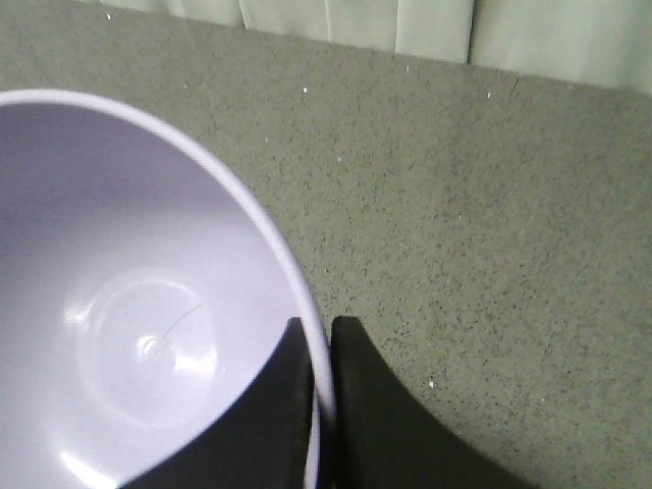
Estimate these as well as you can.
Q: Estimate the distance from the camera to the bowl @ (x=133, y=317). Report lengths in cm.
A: 16.0 cm
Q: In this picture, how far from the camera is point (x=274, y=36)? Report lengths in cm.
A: 71.3 cm
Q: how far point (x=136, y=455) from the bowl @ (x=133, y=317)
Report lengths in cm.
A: 4.2 cm
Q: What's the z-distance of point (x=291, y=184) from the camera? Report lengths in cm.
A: 54.1 cm
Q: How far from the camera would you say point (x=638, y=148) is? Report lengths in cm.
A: 52.1 cm
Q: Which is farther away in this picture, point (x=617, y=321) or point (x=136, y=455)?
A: point (x=617, y=321)
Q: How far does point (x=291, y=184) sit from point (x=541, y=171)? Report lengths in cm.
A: 25.9 cm
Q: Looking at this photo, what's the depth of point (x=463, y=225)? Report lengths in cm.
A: 48.5 cm
